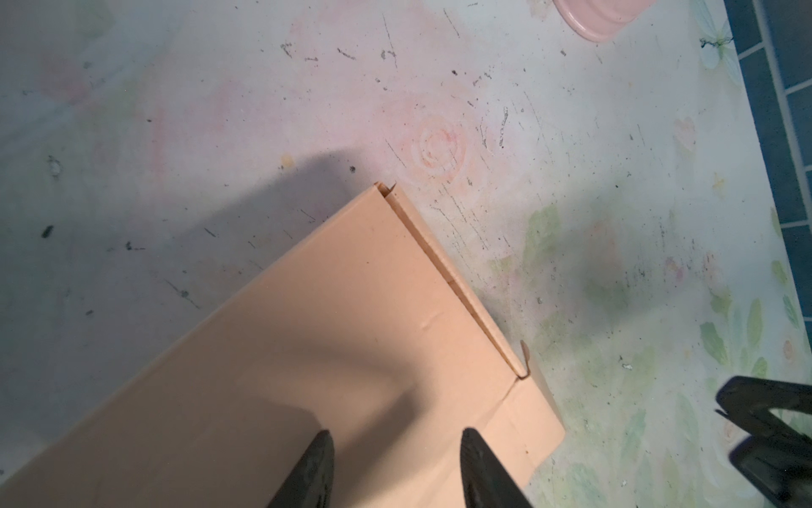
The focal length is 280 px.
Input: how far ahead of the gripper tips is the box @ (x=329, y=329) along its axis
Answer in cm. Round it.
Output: 2 centimeters
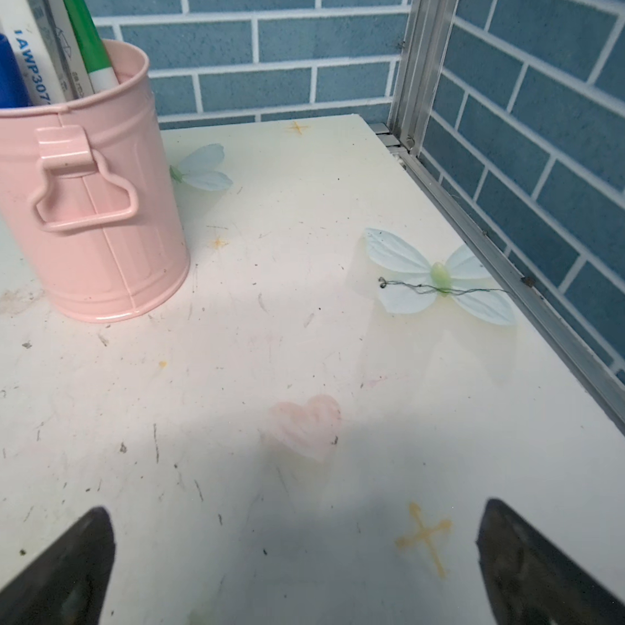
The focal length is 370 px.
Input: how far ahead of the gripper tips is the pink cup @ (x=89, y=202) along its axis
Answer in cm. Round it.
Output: 12 centimeters
